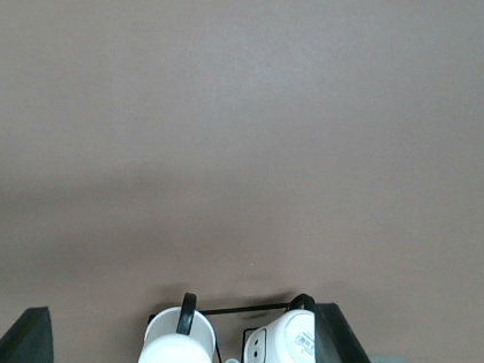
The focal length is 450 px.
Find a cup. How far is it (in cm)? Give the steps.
Pixel: (176, 358)
Edge pixels: (143, 346), (213, 354)
Apparent size = sqrt((213 - 143)^2 + (354 - 346)^2) = 70 px
Physical size: about 8.3 cm
Distance from the camera = focal length * physical size / apparent size = 450 * 8.3 / 70 = 53.4 cm
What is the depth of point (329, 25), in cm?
61.6
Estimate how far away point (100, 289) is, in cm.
65.2
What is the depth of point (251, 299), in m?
0.656
